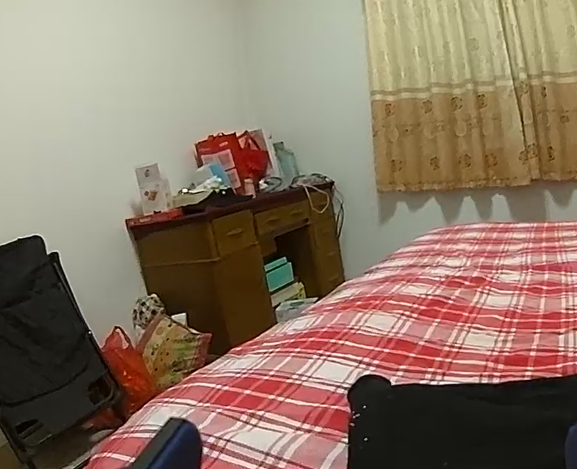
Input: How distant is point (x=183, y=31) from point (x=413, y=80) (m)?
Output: 1.50
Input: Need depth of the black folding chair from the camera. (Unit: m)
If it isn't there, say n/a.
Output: 1.52
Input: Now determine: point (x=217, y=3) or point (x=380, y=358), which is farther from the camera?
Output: point (x=217, y=3)
